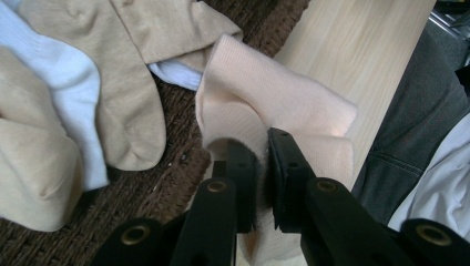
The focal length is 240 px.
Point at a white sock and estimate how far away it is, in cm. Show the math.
Pixel: (175, 73)
Endpoints: (169, 82), (179, 62)
Size in pixels = √((179 - 169)² + (82 - 62)²) = 22 px
Physical size ≈ 2.0 cm
Depth = focal length × physical size / size in pixels = 240 × 2.0 / 22 = 21.8 cm
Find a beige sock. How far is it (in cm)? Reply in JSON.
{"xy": [40, 154], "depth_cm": 15.3}
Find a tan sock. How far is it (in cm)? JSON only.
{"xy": [255, 96], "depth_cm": 11.5}
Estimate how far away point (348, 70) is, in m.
0.27
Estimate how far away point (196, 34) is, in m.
0.20
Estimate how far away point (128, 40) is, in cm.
19.8
